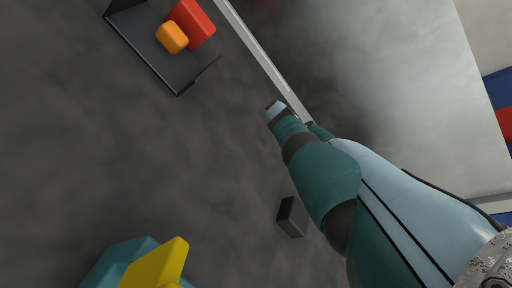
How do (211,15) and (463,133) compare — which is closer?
(211,15)

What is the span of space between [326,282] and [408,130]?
1.148ft

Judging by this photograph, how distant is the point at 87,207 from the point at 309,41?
0.45m

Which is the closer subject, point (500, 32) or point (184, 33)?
point (184, 33)

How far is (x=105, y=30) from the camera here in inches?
11.82

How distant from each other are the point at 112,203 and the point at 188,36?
0.24 meters

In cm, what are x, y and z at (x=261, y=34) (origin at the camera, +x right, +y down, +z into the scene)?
(1.1, -21.8, 51.6)

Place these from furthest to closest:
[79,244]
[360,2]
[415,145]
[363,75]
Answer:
1. [415,145]
2. [363,75]
3. [360,2]
4. [79,244]

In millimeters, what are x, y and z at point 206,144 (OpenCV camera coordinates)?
(-68, 1, 358)

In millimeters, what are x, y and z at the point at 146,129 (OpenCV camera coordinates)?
(-125, -17, 297)

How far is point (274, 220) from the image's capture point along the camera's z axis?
0.41 metres

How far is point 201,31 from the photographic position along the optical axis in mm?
354

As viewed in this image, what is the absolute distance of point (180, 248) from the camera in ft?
0.51

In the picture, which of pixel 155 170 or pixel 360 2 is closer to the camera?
pixel 155 170

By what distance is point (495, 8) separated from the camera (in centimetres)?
302.6

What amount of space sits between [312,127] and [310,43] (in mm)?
400

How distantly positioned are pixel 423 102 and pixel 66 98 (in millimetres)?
568

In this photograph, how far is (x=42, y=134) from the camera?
0.22 meters

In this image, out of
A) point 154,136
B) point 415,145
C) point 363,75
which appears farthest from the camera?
point 415,145

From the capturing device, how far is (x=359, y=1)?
431 millimetres

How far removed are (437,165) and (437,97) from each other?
0.577 ft

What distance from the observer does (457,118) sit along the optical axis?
19.79 inches

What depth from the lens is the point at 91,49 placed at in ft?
0.92
